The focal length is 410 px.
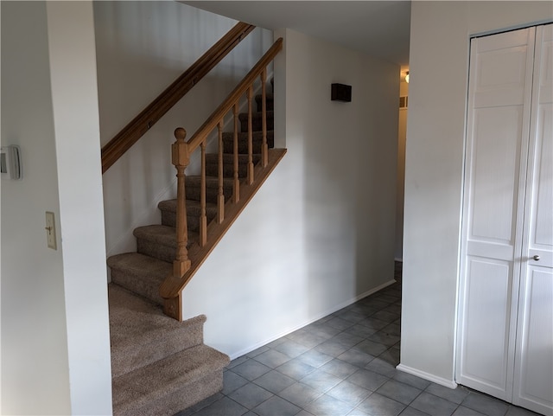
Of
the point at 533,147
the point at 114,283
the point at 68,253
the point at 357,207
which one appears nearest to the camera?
the point at 68,253

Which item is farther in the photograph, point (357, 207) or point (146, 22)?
point (357, 207)

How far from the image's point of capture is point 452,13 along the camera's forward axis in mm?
2283

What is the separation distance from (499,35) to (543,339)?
1608mm

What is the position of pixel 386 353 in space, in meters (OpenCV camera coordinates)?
(0.78, 1.03, 2.90)

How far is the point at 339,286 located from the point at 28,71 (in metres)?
2.97

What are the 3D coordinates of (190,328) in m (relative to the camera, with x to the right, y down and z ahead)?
(-0.53, 0.74, 2.51)

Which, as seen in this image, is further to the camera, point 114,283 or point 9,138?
point 114,283

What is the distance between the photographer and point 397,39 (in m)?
3.21

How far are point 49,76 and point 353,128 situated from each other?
9.24ft

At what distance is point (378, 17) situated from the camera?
107 inches

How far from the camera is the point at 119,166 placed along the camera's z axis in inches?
123

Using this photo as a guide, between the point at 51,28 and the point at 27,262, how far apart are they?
0.86 metres

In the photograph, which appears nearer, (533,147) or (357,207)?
(533,147)

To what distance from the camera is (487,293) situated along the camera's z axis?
91.6 inches

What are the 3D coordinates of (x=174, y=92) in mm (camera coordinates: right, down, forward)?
(-831, -933, 3334)

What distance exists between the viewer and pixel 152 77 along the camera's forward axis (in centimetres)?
329

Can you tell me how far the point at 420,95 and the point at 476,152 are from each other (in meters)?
0.47

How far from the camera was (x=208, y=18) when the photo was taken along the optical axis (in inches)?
145

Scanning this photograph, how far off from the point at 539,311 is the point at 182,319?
1.99 m

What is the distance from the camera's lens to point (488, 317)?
2.33 meters

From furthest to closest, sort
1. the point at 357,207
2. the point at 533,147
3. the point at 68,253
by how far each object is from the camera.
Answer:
the point at 357,207 → the point at 533,147 → the point at 68,253

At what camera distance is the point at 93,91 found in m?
1.36
